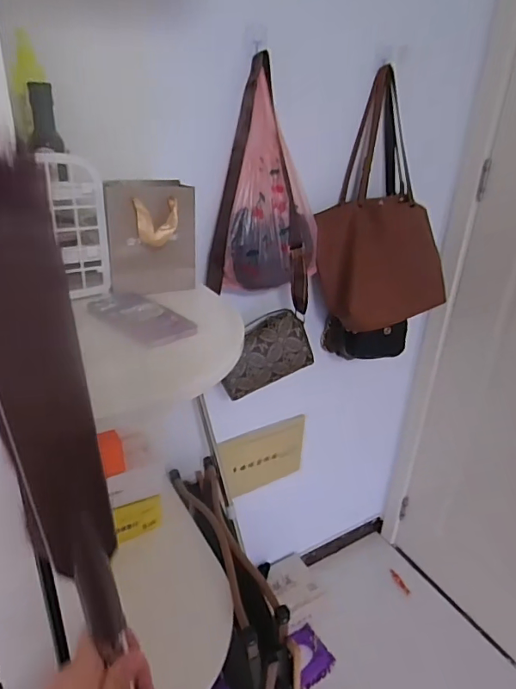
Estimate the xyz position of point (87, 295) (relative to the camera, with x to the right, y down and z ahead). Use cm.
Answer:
(-25.3, -7.2, 70.6)

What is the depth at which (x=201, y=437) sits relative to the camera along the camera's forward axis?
124.2cm

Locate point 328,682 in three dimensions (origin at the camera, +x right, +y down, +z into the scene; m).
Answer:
(0.263, 1.251, 1.767)

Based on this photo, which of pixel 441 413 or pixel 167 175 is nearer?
pixel 167 175

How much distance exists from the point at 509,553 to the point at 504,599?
0.556 ft

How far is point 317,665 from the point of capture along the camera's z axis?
4.809 feet

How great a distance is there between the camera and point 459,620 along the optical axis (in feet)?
5.38

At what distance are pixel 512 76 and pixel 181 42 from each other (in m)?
0.93

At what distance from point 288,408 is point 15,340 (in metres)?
1.71

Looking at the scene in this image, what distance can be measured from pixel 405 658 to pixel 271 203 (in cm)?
164.6

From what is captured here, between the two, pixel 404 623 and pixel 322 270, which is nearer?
pixel 322 270

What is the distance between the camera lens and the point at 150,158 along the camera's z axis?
1.09 metres

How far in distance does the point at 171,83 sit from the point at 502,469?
1.40m

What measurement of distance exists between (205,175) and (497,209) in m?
0.84

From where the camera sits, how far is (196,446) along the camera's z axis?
4.107ft

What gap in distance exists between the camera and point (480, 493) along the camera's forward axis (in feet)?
5.04

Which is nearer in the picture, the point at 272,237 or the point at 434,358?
the point at 272,237

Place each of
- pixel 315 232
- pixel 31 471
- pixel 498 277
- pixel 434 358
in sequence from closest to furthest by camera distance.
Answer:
pixel 31 471 < pixel 315 232 < pixel 498 277 < pixel 434 358

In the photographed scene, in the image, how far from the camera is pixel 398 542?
1863 mm

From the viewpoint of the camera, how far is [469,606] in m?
1.62

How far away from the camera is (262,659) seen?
2.869 ft

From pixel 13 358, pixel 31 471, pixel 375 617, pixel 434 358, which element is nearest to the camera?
pixel 13 358

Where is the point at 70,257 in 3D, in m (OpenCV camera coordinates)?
(-0.266, -0.124, 0.678)
